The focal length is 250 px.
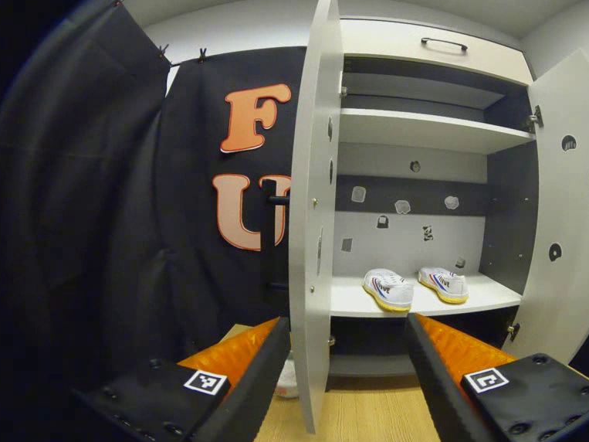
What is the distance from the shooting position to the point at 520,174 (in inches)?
8.16

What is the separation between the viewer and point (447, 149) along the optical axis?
312 mm

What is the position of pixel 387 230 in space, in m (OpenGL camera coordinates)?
(0.138, -0.017, -0.348)

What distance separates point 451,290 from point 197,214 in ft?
3.051

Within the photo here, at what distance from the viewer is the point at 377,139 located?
12.44 inches

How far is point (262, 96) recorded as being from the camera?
34.86 inches

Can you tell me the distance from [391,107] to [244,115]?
0.725 metres

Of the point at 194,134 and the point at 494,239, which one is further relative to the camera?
the point at 194,134

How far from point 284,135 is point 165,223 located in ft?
1.964

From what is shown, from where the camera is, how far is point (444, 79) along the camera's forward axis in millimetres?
219

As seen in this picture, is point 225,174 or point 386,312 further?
point 225,174

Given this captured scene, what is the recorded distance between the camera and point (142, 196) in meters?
0.799

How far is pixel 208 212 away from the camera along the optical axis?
3.086 feet

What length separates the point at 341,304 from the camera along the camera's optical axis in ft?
0.826

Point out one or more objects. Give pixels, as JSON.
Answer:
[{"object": "wooden floor", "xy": [362, 429]}, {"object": "handle", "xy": [443, 43]}]

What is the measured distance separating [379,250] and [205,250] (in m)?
0.786

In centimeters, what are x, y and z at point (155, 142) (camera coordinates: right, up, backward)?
(-58.5, 33.9, -84.7)

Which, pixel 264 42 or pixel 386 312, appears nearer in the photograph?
pixel 386 312
